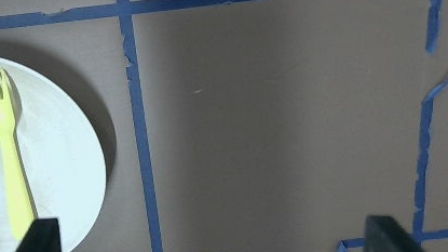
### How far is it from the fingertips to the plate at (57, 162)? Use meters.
0.293

